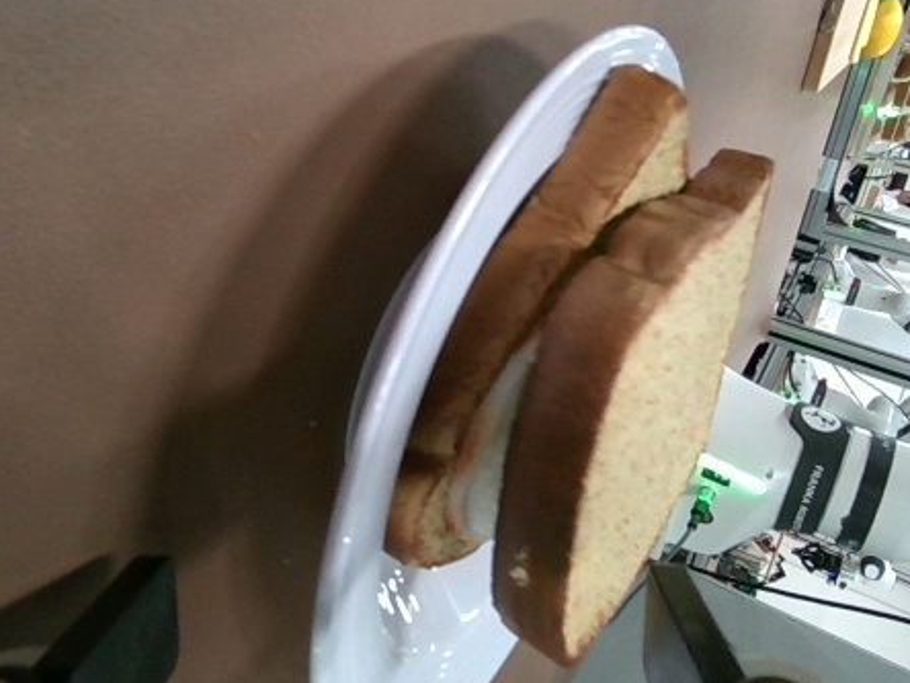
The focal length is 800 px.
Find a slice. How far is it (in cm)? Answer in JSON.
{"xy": [617, 400], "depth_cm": 16.7}
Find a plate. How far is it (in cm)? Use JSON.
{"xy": [408, 640], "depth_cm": 22.4}
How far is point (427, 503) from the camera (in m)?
0.195
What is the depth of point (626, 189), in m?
0.195
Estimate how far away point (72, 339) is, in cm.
12.1
